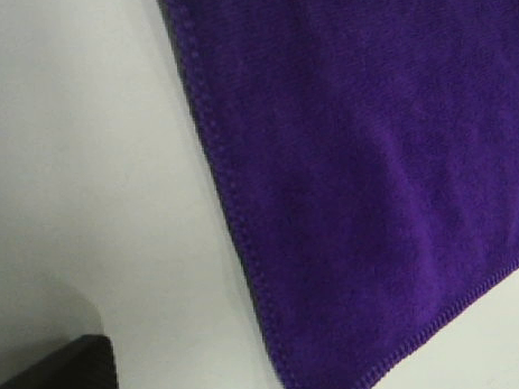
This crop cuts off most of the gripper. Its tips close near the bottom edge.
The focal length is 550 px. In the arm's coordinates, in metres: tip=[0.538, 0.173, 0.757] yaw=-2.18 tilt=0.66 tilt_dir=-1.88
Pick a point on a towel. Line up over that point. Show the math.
Towel: at (404, 136)
Spot straight below the gripper: (258, 328)
Offset right in the picture ≈ 0.056 m
Offset up in the picture ≈ 0.050 m
Picture right, in the arm's axes = (cos(yaw), sin(yaw)) = (cos(-2.18), sin(-2.18)) = (-0.572, -0.820)
Picture up, in the arm's axes = (-sin(yaw), cos(yaw)) = (0.820, -0.572)
Move = offset right × picture right + offset up × picture up = 0.056 × (-0.572, -0.820) + 0.050 × (0.820, -0.572) = (0.009, -0.075) m
Goal = tip + move = (0.538, 0.173) + (0.009, -0.075) = (0.547, 0.098) m
Length of the move = √(0.009² + (-0.075)²) = 0.076 m
Lined up already (within 0.02 m)? 0.076 ≥ 0.02, so no
